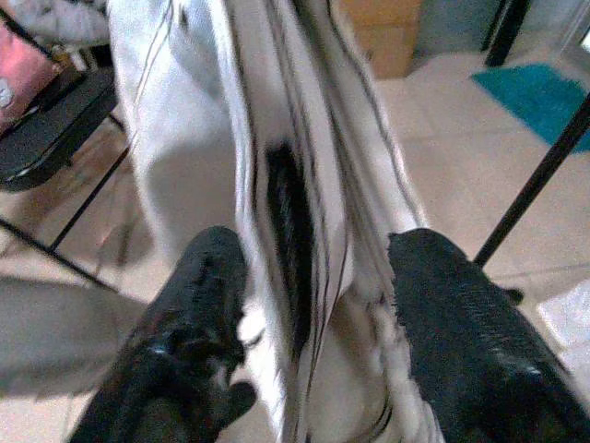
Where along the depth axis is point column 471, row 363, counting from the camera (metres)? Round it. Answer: 0.06
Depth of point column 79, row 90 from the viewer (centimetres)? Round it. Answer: 86
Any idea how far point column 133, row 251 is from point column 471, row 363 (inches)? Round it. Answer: 44
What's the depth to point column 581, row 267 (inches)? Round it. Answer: 35
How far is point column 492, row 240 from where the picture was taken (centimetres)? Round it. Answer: 60
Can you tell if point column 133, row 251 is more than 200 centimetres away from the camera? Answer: No.
